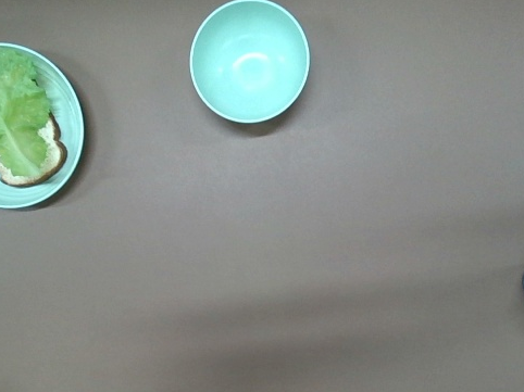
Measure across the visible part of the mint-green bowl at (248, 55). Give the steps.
Physical span ≈ 13.4 cm
Opposite edges: (190, 60), (309, 60)
Span in the image = 309 − 190 = 119 px
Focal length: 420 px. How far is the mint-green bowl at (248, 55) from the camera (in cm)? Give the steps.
Depth = focal length × physical span ÷ span in the image = 420 × 13.4 ÷ 119 = 47.3 cm
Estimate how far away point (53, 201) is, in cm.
54.8
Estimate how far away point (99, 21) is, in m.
0.518
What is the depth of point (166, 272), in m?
0.554
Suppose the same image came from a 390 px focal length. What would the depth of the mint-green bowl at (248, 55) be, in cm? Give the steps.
Depth = focal length × physical span ÷ span in the image = 390 × 13.4 ÷ 119 = 43.9 cm
